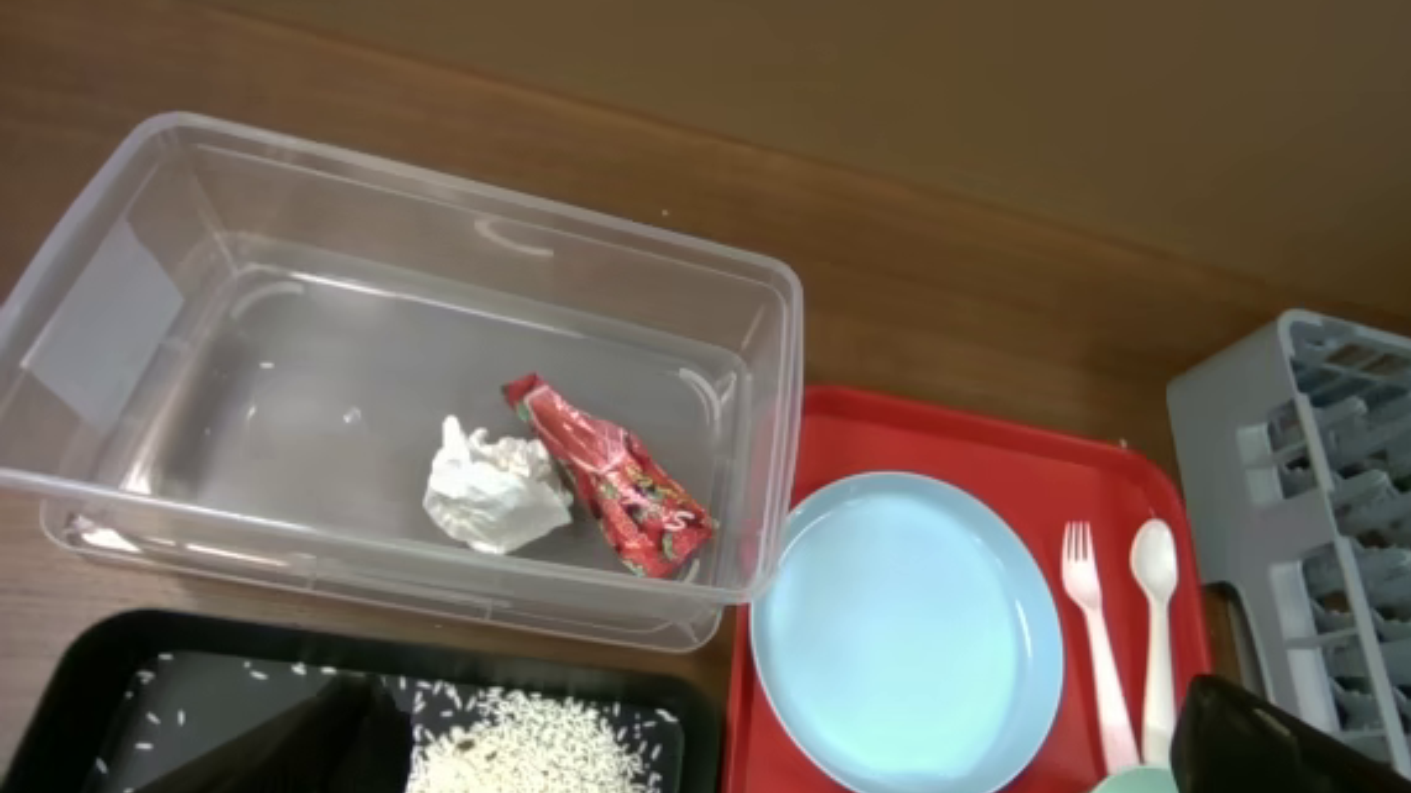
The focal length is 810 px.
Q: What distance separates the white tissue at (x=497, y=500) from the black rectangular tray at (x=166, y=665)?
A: Looks like 6.4 in.
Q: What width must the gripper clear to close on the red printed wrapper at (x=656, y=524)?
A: About 1.7 in across.
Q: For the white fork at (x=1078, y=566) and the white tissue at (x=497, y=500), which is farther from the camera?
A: Looks like the white fork.
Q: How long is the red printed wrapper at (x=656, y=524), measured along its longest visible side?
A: Somewhere around 5.3 in.
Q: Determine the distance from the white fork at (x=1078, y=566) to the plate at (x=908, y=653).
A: Close to 5.2 in.
